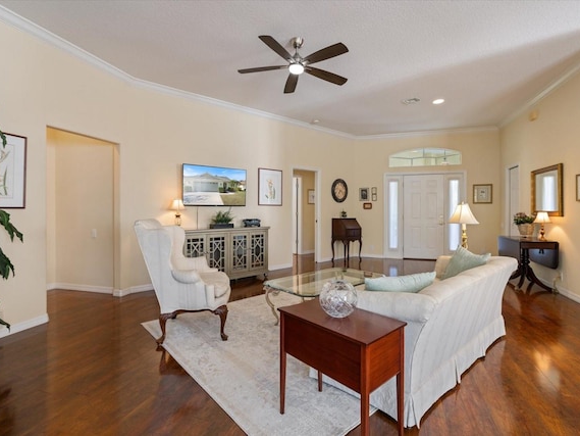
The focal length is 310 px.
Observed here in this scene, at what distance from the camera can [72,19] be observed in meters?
3.12

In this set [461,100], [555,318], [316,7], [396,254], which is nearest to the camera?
[316,7]

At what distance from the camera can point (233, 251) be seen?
5130mm

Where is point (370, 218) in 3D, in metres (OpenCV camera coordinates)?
(2.06, 0.00, 7.83)

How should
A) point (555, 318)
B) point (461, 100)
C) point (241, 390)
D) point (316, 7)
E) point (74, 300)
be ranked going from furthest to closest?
point (461, 100)
point (74, 300)
point (555, 318)
point (316, 7)
point (241, 390)

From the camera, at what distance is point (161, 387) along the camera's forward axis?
2193 mm

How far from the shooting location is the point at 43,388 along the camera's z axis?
218 centimetres

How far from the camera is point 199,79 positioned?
449 centimetres

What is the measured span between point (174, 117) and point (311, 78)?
88.2 inches

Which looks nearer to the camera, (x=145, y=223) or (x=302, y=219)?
(x=145, y=223)

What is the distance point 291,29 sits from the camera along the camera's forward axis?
320 cm

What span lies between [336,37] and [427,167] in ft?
16.6

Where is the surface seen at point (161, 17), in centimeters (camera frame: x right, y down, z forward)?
(-125, -195, 305)

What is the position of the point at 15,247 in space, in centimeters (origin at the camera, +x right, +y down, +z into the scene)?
(-273, 30, 317)

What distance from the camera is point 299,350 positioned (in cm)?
174

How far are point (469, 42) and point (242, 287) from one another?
4.43m

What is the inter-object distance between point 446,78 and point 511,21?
1.35 metres

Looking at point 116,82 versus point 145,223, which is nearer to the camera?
point 145,223

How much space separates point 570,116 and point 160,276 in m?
5.58

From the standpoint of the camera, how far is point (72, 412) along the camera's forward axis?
193cm

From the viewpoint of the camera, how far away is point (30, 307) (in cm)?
329

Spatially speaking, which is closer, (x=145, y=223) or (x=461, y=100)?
(x=145, y=223)

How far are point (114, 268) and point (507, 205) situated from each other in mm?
7446
